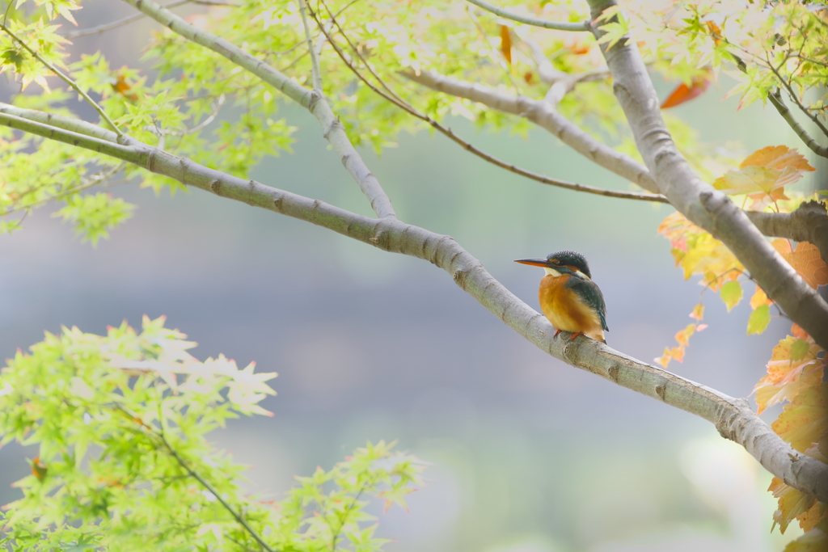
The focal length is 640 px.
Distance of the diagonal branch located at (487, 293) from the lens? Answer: 49.6 cm.
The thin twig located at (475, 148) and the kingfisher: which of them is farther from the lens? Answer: The thin twig.
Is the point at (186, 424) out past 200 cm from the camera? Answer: No.
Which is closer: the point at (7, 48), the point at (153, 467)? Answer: The point at (7, 48).
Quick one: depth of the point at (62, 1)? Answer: 61.2 cm.
